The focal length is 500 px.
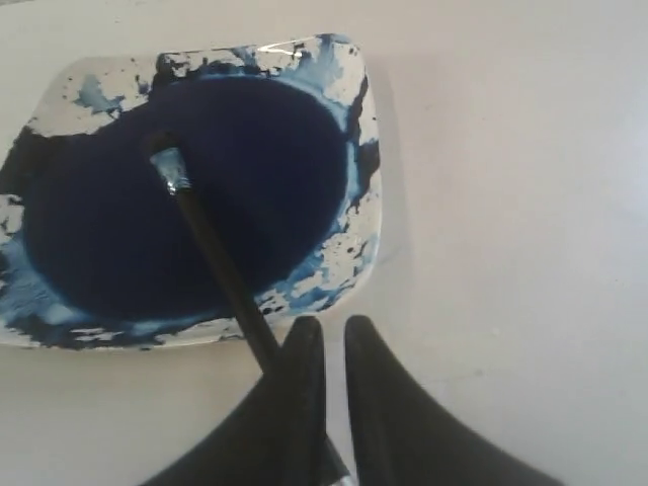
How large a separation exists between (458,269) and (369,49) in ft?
0.690

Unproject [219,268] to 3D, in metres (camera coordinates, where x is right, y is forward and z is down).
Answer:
(-0.052, 0.253, 0.024)

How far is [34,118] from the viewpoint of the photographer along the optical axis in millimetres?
345

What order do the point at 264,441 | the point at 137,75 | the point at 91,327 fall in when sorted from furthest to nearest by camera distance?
the point at 137,75 → the point at 91,327 → the point at 264,441

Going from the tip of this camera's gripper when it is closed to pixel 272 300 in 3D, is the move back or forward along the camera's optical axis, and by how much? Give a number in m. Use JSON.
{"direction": "forward", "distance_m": 0.122}

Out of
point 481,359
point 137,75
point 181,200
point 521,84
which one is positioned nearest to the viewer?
point 481,359

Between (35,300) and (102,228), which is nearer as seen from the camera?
(35,300)

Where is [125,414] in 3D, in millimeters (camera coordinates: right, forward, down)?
(-90, 230, 88)

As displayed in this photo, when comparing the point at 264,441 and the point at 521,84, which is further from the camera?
the point at 521,84

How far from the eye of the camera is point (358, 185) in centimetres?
28.2

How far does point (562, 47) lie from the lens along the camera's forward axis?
356 millimetres

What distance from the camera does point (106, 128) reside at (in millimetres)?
352

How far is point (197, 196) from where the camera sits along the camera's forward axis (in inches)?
11.67

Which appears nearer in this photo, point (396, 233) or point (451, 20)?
point (396, 233)

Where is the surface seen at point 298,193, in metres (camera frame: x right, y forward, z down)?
(-0.014, 0.289, -0.016)

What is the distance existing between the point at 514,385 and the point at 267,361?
105 mm

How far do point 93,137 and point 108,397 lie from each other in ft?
0.617

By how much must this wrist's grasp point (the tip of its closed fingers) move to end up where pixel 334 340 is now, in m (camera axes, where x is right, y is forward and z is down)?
(0.004, 0.118, 0.023)

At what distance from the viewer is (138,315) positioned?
0.251 m

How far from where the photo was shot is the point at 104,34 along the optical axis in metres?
0.459

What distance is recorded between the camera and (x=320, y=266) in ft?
0.821

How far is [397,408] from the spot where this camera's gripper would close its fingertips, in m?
0.044

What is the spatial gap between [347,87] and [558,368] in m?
0.209

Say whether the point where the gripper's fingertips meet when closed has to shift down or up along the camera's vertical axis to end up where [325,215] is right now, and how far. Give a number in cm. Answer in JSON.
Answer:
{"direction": "up", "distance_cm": 3.7}

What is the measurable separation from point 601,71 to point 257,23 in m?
0.272

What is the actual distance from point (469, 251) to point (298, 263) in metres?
0.089

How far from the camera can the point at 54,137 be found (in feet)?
1.133
